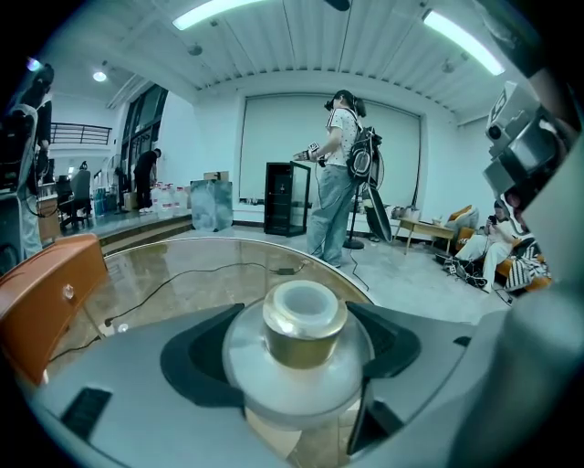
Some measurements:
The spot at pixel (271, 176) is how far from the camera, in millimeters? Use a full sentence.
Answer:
The spot at pixel (271, 176) has a depth from the camera of 2062mm.
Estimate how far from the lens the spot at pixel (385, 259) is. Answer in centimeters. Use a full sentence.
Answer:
Seen from the camera, the spot at pixel (385, 259) lies at a depth of 146.6cm.
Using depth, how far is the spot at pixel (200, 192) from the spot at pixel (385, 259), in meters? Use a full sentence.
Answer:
The Euclidean distance from the spot at pixel (200, 192) to the spot at pixel (385, 259) measures 2.766m.
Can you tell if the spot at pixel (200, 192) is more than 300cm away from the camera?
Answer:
no
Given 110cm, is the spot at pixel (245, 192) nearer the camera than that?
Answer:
no
